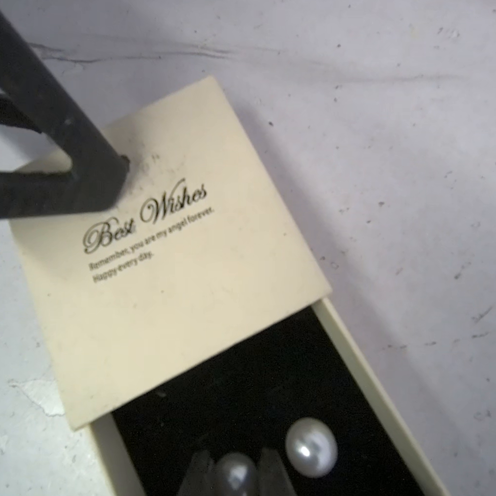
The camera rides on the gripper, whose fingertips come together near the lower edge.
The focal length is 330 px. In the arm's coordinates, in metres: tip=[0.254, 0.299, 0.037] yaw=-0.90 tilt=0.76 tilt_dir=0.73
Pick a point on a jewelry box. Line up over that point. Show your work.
Jewelry box: pixel (171, 280)
Going straight down, the gripper lands at: (235, 460)
Offset right in the image ≈ -0.018 m
Offset up in the image ≈ 0.049 m
Image right, in the arm's axes = (cos(yaw), sin(yaw)) = (cos(-0.90), sin(-0.90)) = (0.622, -0.783)
Image up, in the arm's axes = (-sin(yaw), cos(yaw)) = (0.783, 0.622)
Move = offset right × image right + offset up × image up = -0.018 × (0.622, -0.783) + 0.049 × (0.783, 0.622) = (0.027, 0.045) m
Target = tip + move = (0.254, 0.299) + (0.027, 0.045) = (0.281, 0.344) m
Distance to move = √(0.027² + 0.045²) = 0.052 m
Lined up already (within 0.02 m)? 0.052 ≥ 0.02, so no
